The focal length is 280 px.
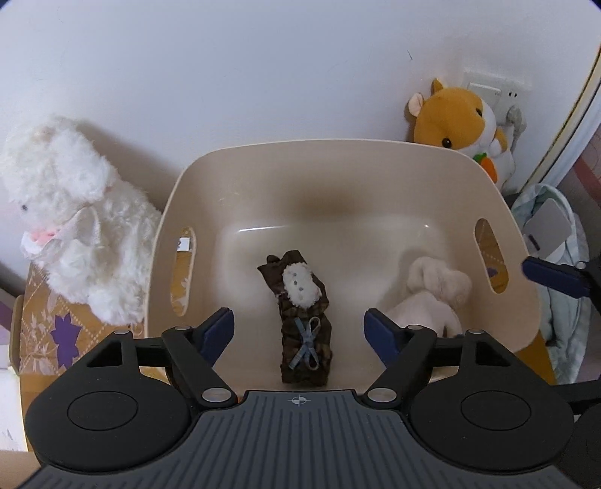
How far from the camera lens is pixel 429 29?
17.6 centimetres

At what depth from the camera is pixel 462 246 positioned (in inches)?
11.13

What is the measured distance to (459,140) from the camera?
257mm

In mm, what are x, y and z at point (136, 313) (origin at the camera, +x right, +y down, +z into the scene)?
(-186, 66, 262)

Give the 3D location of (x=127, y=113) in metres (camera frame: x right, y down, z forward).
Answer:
(-0.204, -0.160, 0.240)

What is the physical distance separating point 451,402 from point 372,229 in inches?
10.56

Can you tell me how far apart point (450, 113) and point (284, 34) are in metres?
0.184

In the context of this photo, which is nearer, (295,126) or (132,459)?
(132,459)

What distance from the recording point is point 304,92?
0.787ft

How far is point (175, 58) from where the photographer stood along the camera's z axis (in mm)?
201

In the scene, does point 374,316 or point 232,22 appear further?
point 232,22

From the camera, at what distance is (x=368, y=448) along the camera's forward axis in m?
0.045

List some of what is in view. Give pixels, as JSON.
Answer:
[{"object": "white fluffy lamb toy", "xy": [71, 226]}, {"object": "beige plastic bin", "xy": [349, 177]}, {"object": "brown plaid pouch", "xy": [304, 324]}, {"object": "yellow patterned cloth", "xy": [49, 327]}]

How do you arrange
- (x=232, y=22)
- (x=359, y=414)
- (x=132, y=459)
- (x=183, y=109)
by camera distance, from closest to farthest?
(x=132, y=459)
(x=359, y=414)
(x=232, y=22)
(x=183, y=109)

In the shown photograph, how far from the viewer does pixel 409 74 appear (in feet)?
0.711

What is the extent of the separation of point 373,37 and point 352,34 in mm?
20

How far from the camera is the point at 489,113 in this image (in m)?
0.232

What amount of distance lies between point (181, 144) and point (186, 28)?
5.38 inches
